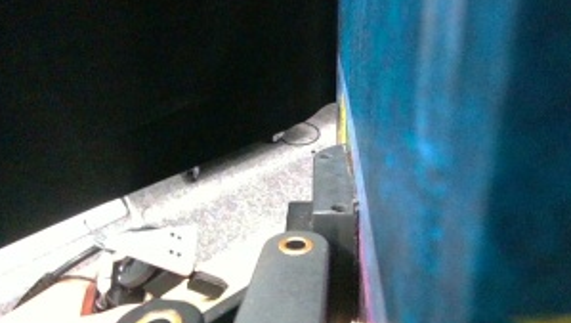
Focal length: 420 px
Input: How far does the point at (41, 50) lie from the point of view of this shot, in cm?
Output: 113.1 centimeters
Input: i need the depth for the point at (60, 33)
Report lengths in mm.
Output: 1132 millimeters
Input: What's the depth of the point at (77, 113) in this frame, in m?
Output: 1.268 meters
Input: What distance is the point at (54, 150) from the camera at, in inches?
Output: 50.9 inches
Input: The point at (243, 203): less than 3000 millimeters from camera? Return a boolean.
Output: true
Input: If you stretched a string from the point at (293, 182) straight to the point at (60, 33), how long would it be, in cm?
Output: 90.3 centimeters
